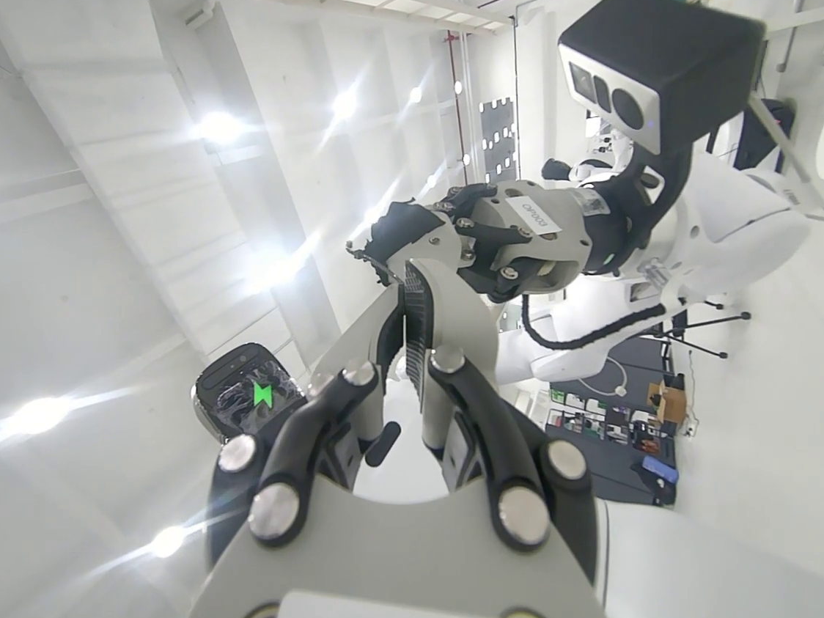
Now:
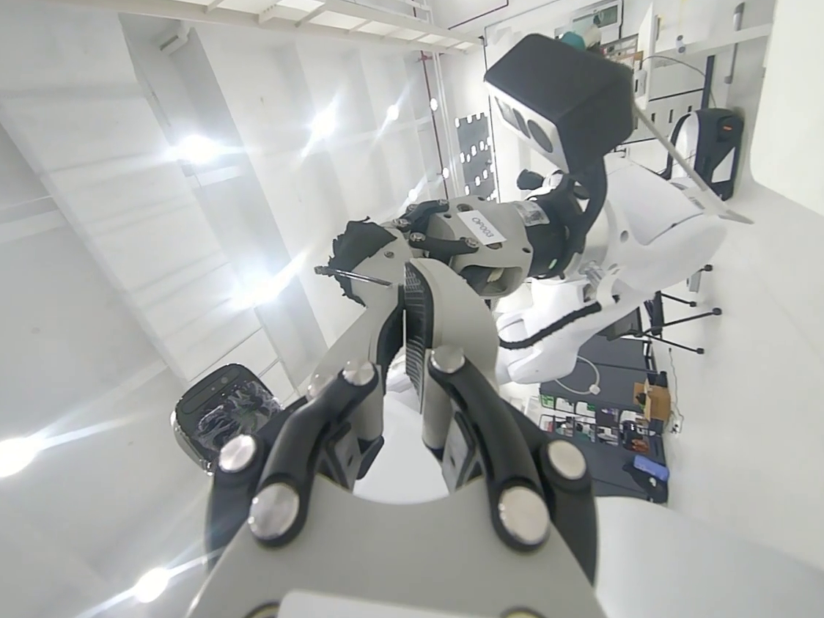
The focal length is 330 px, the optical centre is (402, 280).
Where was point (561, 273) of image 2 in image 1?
[616, 270]
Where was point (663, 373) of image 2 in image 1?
[680, 375]
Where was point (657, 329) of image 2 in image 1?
[679, 330]
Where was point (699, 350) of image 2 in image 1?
[722, 353]
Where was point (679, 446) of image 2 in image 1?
[692, 449]
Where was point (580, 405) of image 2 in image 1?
[591, 402]
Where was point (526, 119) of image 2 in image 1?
[612, 89]
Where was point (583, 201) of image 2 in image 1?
[653, 191]
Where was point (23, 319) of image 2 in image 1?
[52, 288]
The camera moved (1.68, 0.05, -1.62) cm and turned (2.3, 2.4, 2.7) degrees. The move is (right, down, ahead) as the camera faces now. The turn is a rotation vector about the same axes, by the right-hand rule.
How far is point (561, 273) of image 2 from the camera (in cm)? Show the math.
Match in image 1: (616, 270)
Lens distortion: small
With the camera's turn undone = (616, 270) rotated by (-2.3, -2.4, -2.7) degrees = (596, 274)
Shift in x = 596 - 561 = 35 px
Pixels from centre = 596 - 402 = 194 px
Depth = (focal length · move right - pixels from centre · move ahead) / shift = (330 · 1.68 - 194 · (-1.62)) / 35 = (554.4 - (-314.28)) / 35 = 868.68 / 35 = 24.8 cm
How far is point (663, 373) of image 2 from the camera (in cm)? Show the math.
Match in image 1: (680, 375)
Lens distortion: small
With the camera's turn undone = (680, 375) rotated by (-2.3, -2.4, -2.7) degrees = (664, 373)
Shift in x = 664 - 663 = 1 px, too small to triangulate
Estimated depth ≈ 375.0 cm
